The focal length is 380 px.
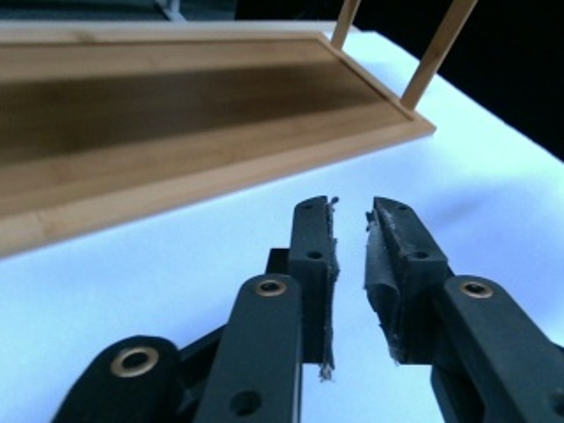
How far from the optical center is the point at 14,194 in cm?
23.6

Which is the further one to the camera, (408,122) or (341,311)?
(408,122)

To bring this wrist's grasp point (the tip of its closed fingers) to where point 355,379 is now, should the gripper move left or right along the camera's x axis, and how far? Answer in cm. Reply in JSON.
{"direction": "right", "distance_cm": 2.1}

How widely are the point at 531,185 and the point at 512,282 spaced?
17.7 centimetres

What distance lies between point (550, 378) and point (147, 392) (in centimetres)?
5.5

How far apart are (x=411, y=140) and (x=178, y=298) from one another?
1.002 ft

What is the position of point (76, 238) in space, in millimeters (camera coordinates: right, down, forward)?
(-119, 16, 232)

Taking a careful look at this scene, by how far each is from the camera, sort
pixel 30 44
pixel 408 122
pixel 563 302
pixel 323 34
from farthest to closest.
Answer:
pixel 323 34, pixel 408 122, pixel 30 44, pixel 563 302

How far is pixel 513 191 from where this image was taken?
401mm

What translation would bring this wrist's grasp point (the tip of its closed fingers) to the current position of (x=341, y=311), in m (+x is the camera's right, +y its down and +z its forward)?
(0.018, 0.058, 0.132)

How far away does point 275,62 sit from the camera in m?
0.439

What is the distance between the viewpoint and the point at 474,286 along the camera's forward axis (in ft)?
0.230

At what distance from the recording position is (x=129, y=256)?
0.764 ft

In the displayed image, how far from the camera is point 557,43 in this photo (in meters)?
0.880

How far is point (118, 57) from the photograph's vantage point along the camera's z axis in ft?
1.188

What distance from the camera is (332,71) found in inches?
18.18

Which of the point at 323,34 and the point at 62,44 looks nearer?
the point at 62,44

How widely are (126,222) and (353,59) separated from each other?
373 mm

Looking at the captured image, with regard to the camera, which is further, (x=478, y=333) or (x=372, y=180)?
(x=372, y=180)

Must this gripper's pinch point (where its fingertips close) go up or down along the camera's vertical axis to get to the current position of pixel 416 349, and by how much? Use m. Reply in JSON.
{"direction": "down", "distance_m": 0.023}

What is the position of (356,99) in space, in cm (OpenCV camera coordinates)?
(8.6, -12.8, 43.0)

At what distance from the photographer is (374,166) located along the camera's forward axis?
0.362 m

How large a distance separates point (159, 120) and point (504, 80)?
1.025m

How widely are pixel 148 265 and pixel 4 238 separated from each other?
0.238 ft

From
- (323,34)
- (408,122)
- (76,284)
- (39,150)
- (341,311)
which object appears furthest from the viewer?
(323,34)

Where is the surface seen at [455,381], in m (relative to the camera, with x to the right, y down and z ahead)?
(0.033, 0.032, 0.069)

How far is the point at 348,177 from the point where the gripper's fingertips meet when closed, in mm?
235
